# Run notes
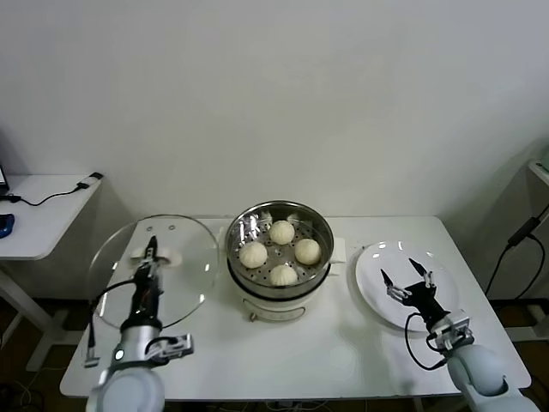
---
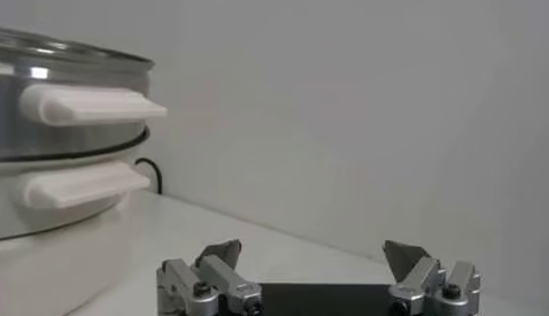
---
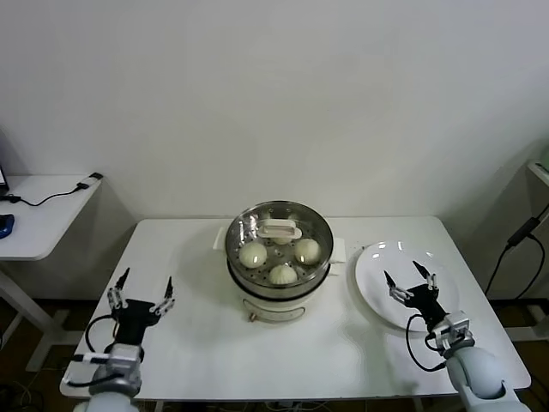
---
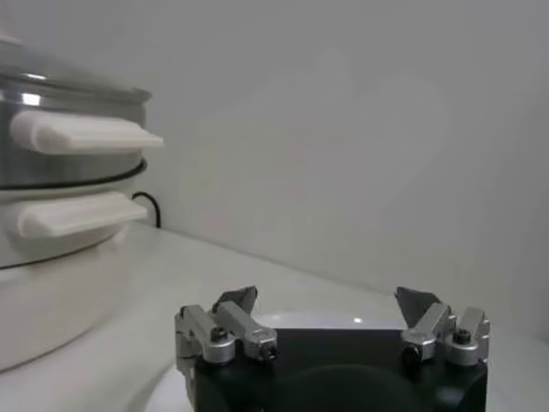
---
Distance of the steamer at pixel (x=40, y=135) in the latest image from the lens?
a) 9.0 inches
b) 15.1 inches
a
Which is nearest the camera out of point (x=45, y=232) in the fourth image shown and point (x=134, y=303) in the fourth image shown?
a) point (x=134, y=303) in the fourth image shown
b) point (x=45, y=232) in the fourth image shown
b
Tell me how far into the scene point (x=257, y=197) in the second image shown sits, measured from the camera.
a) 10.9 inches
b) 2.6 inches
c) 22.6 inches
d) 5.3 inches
c
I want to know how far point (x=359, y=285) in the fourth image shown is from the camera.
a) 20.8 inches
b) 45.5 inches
a
